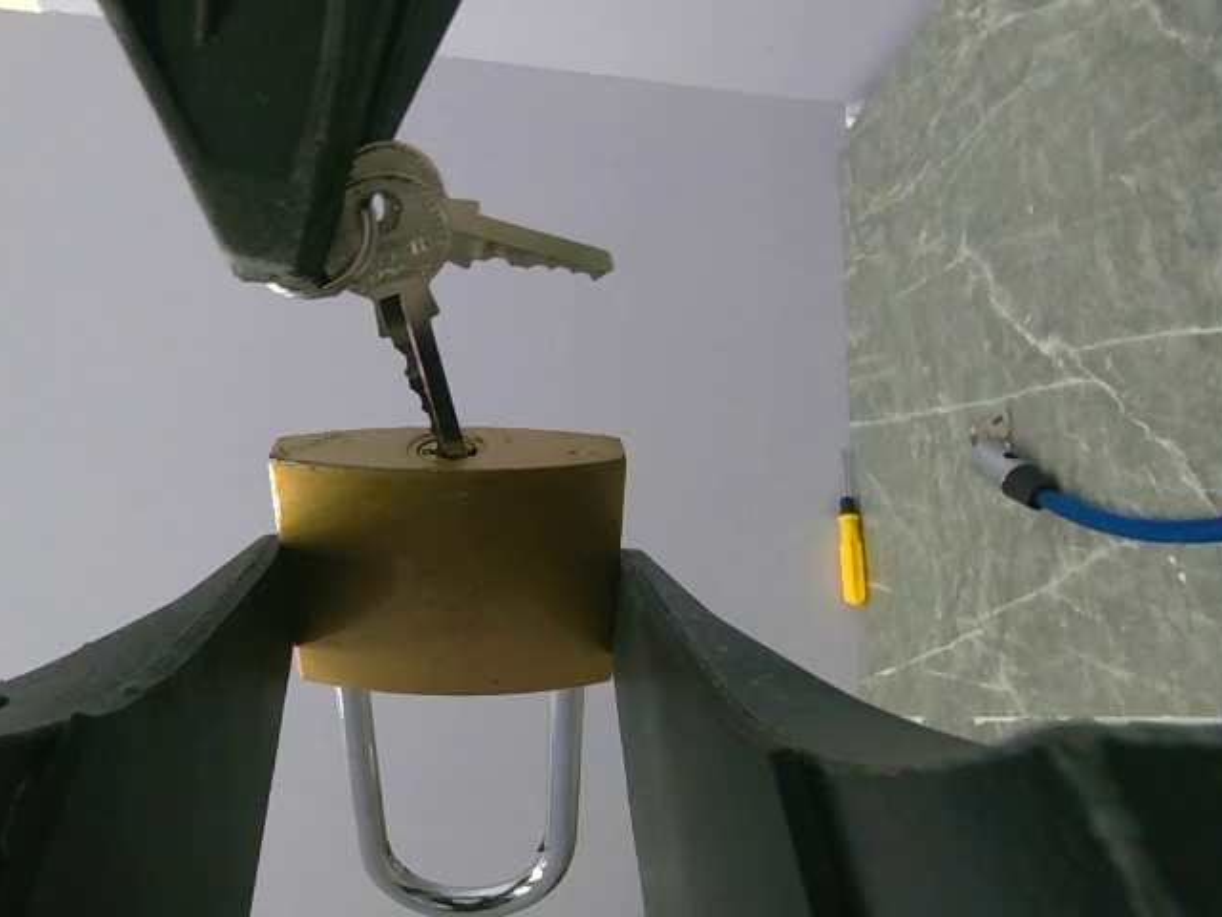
Question: Not the length, the width: how wide is the brass padlock?
[1] 9.1 centimeters
[2] 5.3 centimeters
Answer: [2] 5.3 centimeters

Question: Camera distance of the brass padlock?
[1] 61.0 centimeters
[2] 12.7 centimeters
[3] 133.7 centimeters
[4] 27.9 centimeters
Answer: [2] 12.7 centimeters

